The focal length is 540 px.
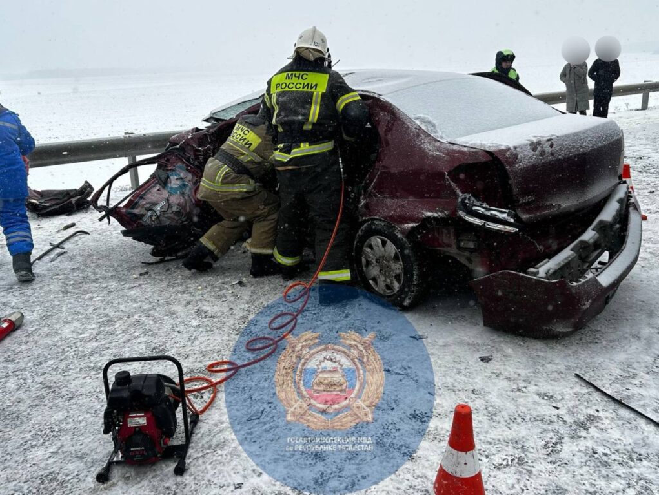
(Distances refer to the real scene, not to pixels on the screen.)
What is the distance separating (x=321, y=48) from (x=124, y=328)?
7.86 feet

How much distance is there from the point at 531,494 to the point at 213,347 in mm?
2027

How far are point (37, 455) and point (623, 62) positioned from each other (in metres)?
54.3

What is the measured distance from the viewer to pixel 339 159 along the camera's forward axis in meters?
3.91

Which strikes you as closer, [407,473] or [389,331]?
[407,473]

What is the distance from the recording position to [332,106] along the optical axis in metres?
3.76

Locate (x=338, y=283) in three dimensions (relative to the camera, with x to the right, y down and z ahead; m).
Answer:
(0.07, 0.26, 3.95)

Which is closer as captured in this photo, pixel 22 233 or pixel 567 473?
pixel 567 473

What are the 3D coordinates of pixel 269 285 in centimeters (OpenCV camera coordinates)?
(-49, 31, 439)

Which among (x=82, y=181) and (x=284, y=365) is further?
(x=82, y=181)

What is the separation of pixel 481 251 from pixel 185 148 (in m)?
3.02

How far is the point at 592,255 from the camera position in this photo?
3245 millimetres

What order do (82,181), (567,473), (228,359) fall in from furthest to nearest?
(82,181) > (228,359) > (567,473)

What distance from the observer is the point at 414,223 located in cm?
337

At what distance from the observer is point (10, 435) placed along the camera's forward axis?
2655 millimetres

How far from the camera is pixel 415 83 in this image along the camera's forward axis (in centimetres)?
393

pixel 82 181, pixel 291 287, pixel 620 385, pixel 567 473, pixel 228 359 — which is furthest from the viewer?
pixel 82 181

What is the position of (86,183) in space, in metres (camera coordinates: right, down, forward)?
(-3.22, -0.84, 7.14)

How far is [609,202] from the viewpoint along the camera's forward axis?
136 inches

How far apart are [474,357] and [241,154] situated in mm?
2365

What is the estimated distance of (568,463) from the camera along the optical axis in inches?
88.6

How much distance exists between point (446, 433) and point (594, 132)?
2.08 meters

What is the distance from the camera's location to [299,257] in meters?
4.35
